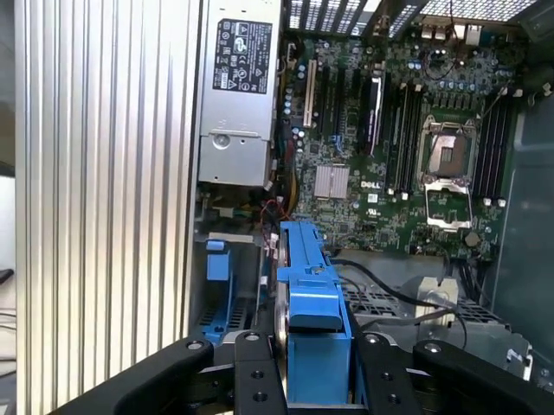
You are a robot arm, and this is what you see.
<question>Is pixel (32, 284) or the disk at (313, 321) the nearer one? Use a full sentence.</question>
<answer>For pixel (32, 284) versus the disk at (313, 321), closer to the camera is the disk at (313, 321).</answer>
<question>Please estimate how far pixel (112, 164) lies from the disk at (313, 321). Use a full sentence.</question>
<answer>The direct distance between pixel (112, 164) and the disk at (313, 321) works out to 0.486 m.</answer>
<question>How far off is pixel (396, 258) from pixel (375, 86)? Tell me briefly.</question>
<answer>distance from pixel (375, 86) to pixel (396, 258) is roughly 0.246 m</answer>
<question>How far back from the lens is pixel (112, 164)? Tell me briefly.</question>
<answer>The camera depth at pixel (112, 164) is 0.512 m.</answer>
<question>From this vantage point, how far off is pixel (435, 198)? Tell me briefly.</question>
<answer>The range from the camera to pixel (435, 198) is 0.483 m.</answer>
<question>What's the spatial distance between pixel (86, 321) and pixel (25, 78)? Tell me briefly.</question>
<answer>Pixel (86, 321) and pixel (25, 78) are 0.377 m apart.</answer>
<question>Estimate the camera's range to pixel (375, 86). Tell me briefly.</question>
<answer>Pixel (375, 86) appears at a camera distance of 0.397 m.</answer>
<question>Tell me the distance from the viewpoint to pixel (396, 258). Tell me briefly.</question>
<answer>The z-distance from the camera to pixel (396, 258) is 0.501 m.</answer>
